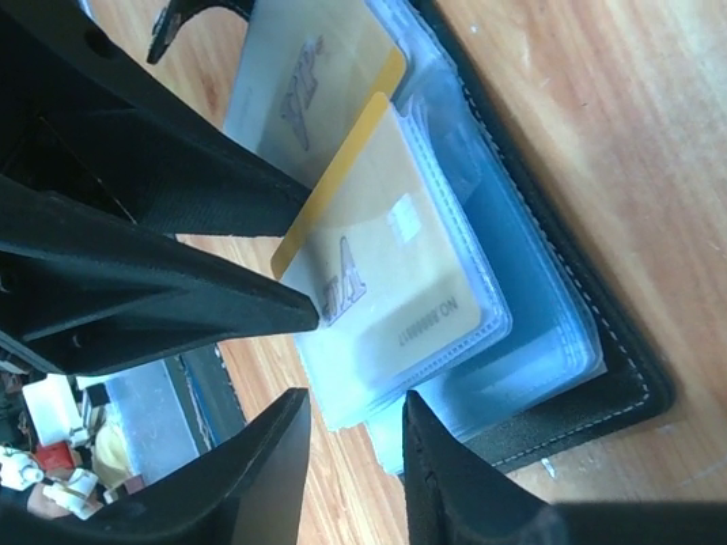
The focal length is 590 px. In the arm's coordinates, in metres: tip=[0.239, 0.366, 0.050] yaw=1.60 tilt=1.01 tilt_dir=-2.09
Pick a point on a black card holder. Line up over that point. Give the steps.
Black card holder: at (631, 393)
Going straight down, the gripper lands at: (372, 392)
Offset right in the picture ≈ 0.059 m
Offset up in the picture ≈ 0.021 m
Picture right, in the arm's axes = (cos(yaw), sin(yaw)) = (cos(1.60), sin(1.60)) = (-0.029, 1.000)
Picture up, in the arm's axes = (-sin(yaw), cos(yaw)) = (-1.000, -0.029)
Move = offset right × picture right + offset up × picture up = 0.059 × (-0.029, 1.000) + 0.021 × (-1.000, -0.029) = (-0.023, 0.058) m
Goal = tip + move = (0.239, 0.366) + (-0.023, 0.058) = (0.216, 0.424) m
Distance to move = √((-0.023)² + 0.058²) = 0.062 m
Lined up already (within 0.02 m)? 0.062 ≥ 0.02, so no
